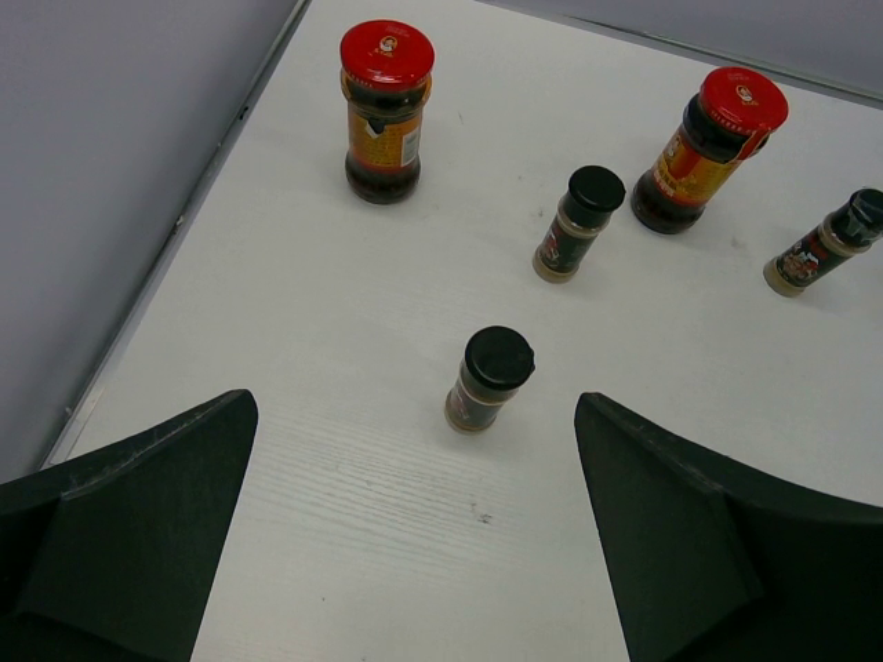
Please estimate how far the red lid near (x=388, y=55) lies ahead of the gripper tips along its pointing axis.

304 millimeters

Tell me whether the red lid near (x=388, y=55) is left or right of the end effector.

left

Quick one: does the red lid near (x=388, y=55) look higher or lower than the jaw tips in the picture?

higher

